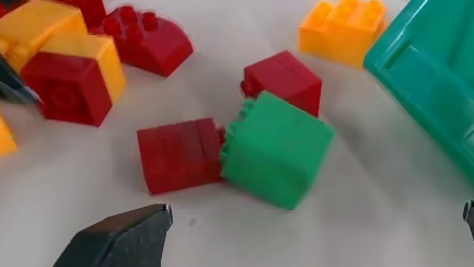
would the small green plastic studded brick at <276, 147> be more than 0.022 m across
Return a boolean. true
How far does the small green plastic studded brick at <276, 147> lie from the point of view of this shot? 182 mm
